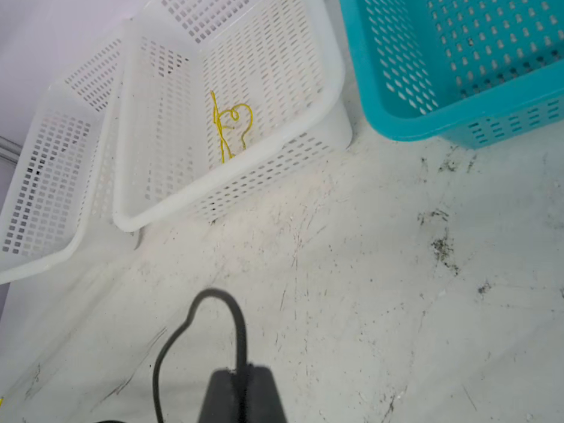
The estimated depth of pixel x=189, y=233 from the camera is 48 cm.
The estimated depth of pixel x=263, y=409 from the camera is 8 cm.
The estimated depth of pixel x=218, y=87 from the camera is 53 cm.
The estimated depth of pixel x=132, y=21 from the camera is 56 cm.
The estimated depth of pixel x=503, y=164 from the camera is 31 cm.
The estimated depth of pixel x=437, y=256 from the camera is 32 cm.
